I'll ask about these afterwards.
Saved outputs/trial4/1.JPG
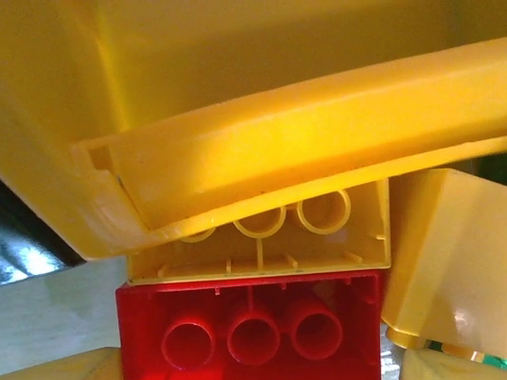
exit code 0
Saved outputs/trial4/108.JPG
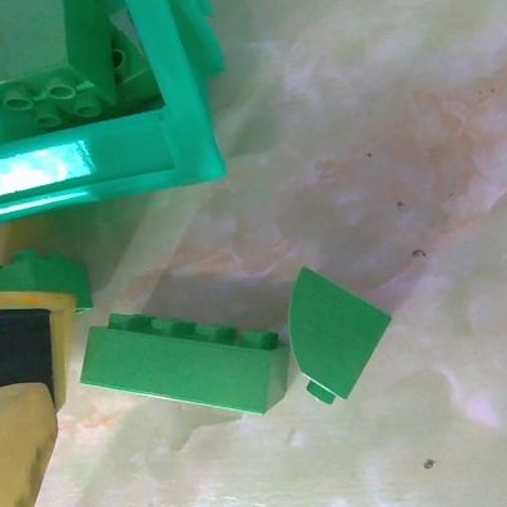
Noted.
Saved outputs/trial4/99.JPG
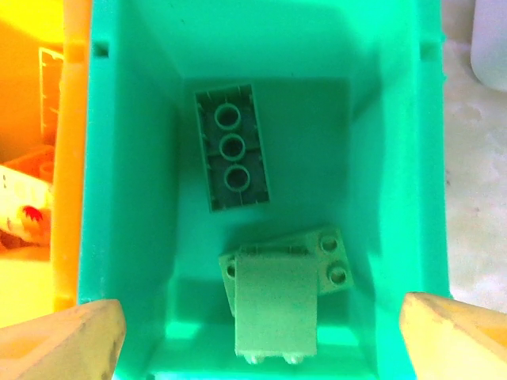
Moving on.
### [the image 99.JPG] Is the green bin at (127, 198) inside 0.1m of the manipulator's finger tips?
Yes

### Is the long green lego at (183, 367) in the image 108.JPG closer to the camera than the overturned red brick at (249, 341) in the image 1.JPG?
No

